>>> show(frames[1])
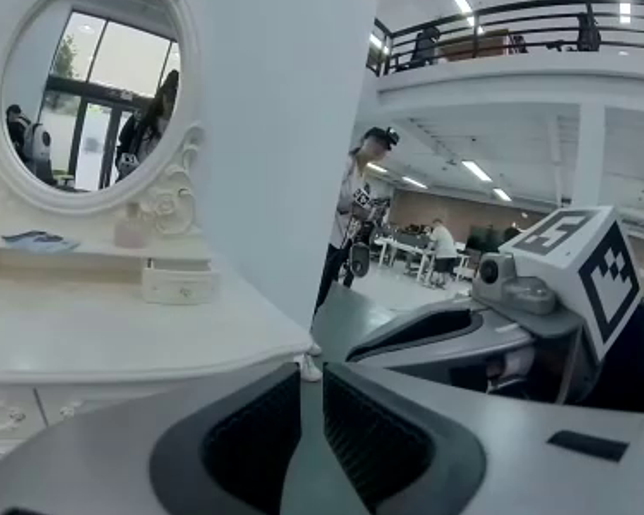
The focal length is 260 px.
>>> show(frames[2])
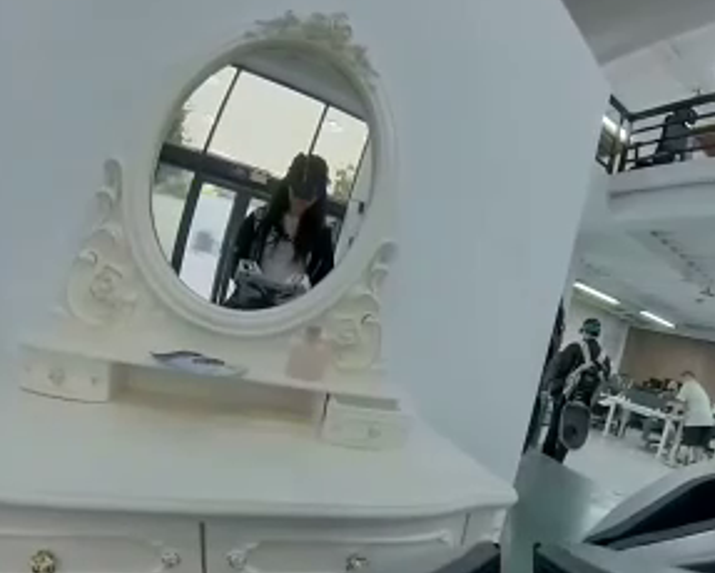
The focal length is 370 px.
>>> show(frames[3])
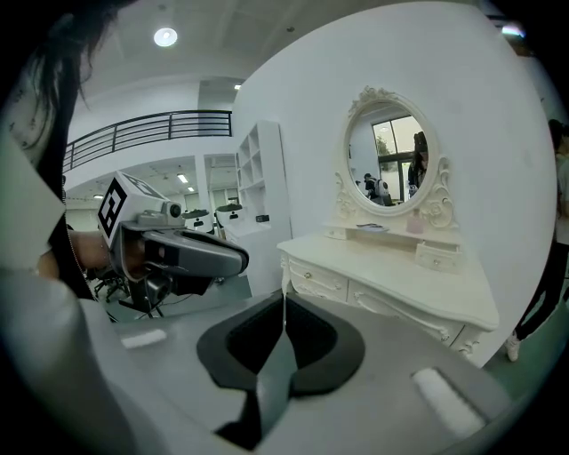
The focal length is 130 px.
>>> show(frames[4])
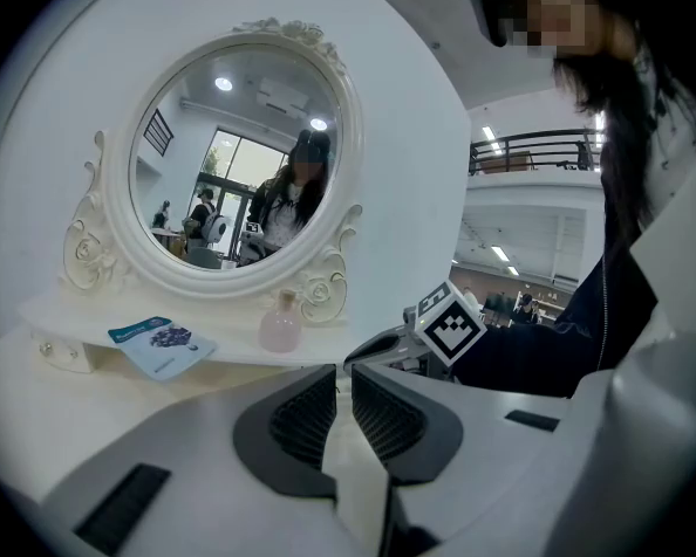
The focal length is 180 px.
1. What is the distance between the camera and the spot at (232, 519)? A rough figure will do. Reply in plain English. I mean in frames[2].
That's 45 cm.
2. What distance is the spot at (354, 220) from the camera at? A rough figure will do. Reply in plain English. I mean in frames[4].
Estimated at 41 cm.
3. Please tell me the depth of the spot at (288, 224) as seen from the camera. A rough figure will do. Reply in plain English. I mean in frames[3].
I'd say 148 cm.
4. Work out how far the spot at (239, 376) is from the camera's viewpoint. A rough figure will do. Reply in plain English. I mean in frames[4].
It's 29 cm away.
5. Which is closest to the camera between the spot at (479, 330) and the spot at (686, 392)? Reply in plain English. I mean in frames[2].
The spot at (479, 330) is closer to the camera.
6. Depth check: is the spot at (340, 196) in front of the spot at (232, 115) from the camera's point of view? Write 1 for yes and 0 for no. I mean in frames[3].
1
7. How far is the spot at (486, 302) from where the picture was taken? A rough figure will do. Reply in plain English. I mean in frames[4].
I'd estimate 435 cm.
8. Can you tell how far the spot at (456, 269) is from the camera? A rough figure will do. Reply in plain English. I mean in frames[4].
Depth: 483 cm.
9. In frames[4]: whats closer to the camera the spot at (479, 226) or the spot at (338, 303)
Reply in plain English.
The spot at (338, 303) is closer to the camera.
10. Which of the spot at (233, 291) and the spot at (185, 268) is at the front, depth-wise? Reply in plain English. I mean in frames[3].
I'd say the spot at (185, 268).
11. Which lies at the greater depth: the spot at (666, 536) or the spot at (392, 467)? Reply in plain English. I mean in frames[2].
It would be the spot at (392, 467).
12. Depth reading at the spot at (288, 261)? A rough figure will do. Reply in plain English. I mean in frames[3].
Its depth is about 77 cm.
